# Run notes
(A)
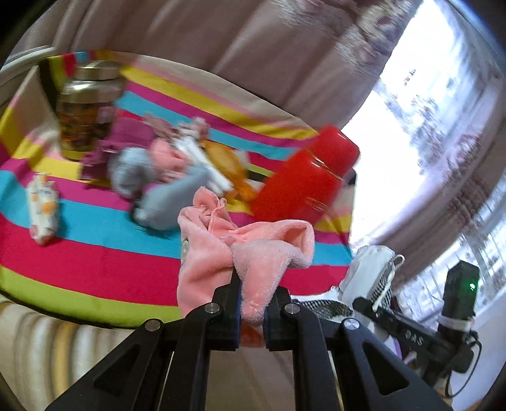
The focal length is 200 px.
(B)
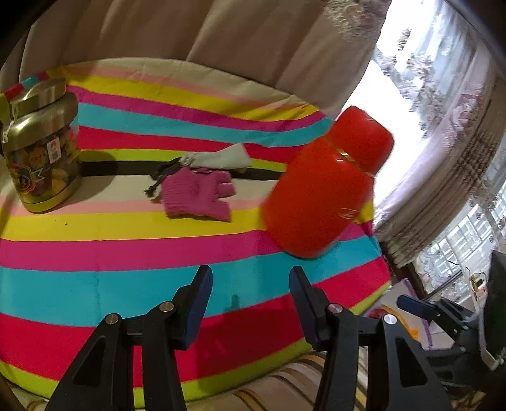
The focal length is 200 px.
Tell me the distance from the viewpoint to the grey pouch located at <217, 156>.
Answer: Approx. 13.1 inches
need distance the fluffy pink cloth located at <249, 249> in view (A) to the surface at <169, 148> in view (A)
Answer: Approx. 10.6 inches
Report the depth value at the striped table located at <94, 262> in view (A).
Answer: Approx. 6.8 inches
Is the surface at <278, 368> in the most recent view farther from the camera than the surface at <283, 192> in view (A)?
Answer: Nope
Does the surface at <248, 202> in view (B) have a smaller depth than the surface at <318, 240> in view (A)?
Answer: Yep
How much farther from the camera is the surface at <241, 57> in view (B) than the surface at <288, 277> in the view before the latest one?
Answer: 2.9 inches
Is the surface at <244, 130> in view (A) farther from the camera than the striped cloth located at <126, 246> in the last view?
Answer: Yep
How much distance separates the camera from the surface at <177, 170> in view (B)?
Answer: Approx. 11.8 inches
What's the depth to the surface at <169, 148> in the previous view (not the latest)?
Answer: Approx. 11.7 inches
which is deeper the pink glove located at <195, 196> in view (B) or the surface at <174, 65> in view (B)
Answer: The surface at <174, 65> in view (B)
